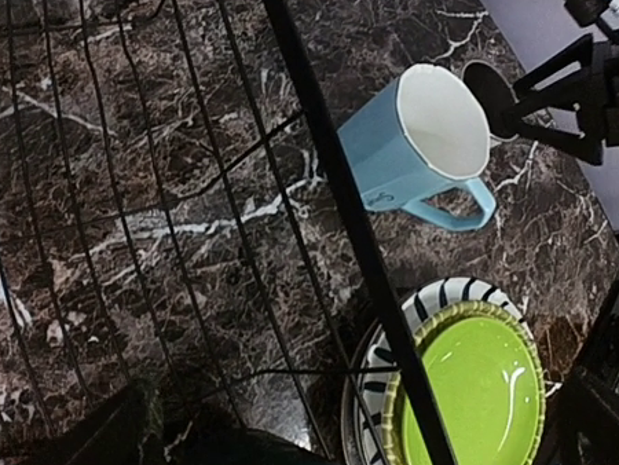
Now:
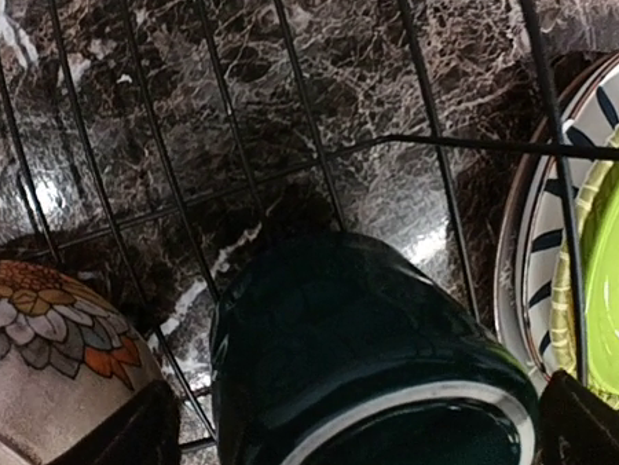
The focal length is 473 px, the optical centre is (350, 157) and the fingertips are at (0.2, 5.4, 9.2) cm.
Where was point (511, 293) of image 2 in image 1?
[357, 457]
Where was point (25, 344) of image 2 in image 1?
out of view
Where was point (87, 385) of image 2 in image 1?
out of view
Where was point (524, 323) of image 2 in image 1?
out of view
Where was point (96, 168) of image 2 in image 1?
[77, 396]
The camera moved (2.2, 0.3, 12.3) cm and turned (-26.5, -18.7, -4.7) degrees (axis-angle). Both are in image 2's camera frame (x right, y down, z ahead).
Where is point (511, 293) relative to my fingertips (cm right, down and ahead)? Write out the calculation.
Match in image 1: (357, 457)
Lens distortion: too large to triangulate
Depth by eye ≈ 18.9 cm
Right of the camera ≈ 6.9 cm
Down from the camera ≈ 5.8 cm
From the fingertips = (right, down, depth) - fingertips = (6.9, 5.8, 18.9) - (0.2, 5.4, 9.2) = (6.7, 0.4, 9.7) cm
Would the fingertips close on that exact spot? no
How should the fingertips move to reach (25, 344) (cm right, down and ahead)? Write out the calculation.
Match in image 1: out of view, so can't triangulate
Depth by eye ≈ 10.9 cm
Right of the camera ≈ -9.6 cm
Down from the camera ≈ 5.5 cm
From the fingertips = (right, down, depth) - fingertips = (-9.6, 5.5, 10.9) - (0.2, 5.4, 9.2) = (-9.8, 0.1, 1.7) cm
Would the fingertips close on that exact spot? no
